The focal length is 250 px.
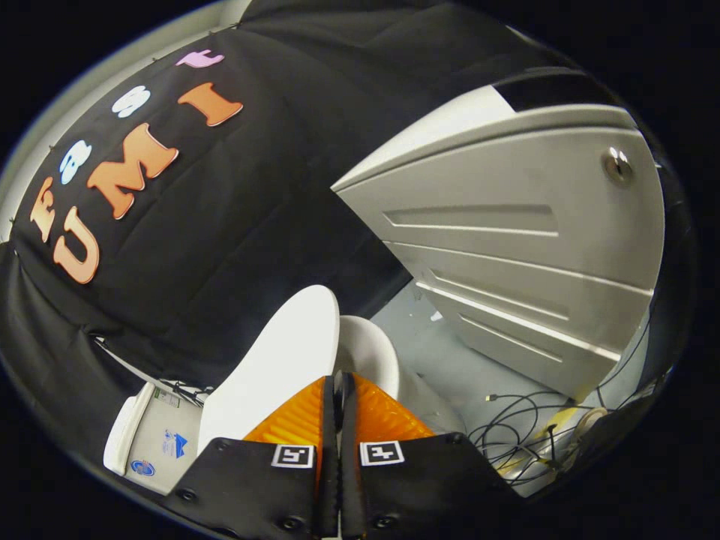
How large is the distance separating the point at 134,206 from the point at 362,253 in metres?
1.071

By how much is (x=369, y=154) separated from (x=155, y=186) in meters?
0.908

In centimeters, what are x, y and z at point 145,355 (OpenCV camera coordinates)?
(-117.5, 53.1, 88.4)

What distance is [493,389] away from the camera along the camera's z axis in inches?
18.57

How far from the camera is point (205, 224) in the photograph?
0.822m

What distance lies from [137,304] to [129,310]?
7.8 centimetres

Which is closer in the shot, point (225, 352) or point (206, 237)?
point (206, 237)

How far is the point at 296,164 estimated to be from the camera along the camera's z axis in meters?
0.875

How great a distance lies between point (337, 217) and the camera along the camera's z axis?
104.1cm

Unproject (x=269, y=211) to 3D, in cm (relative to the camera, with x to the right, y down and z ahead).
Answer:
(-35.8, -27.2, 91.6)

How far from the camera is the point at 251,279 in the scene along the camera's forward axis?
1.003 m

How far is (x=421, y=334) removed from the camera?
76.9cm

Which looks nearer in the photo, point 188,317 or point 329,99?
point 329,99

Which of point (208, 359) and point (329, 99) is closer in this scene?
point (329, 99)

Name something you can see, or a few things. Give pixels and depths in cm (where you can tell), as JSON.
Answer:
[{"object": "bowl", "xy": [372, 352]}, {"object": "lid", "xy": [278, 360]}, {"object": "grey door", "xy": [526, 247]}, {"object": "floor", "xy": [450, 360], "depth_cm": 62.6}, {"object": "tank", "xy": [151, 439]}, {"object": "black cloth", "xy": [211, 247], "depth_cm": 87.1}]

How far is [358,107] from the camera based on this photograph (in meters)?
0.843

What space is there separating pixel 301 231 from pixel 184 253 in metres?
0.518

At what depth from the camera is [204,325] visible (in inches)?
39.37
